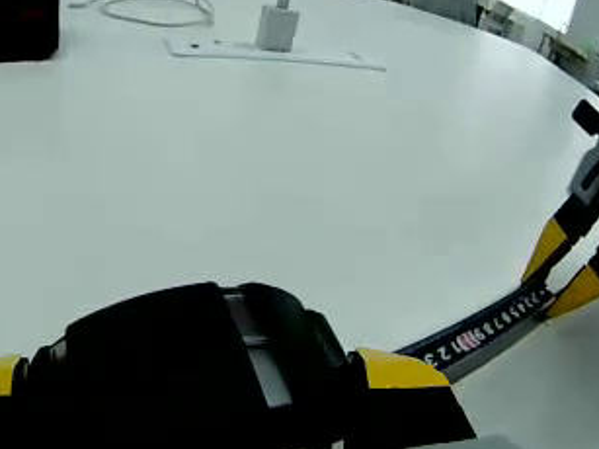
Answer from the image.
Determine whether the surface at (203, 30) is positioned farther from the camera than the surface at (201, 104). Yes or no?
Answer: yes
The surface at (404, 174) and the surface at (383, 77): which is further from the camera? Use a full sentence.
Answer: In this photo, of the surface at (404, 174) and the surface at (383, 77), the more distant one is the surface at (383, 77).
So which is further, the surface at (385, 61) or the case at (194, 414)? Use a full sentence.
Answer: Of the surface at (385, 61) and the case at (194, 414), the one sitting further away is the surface at (385, 61).
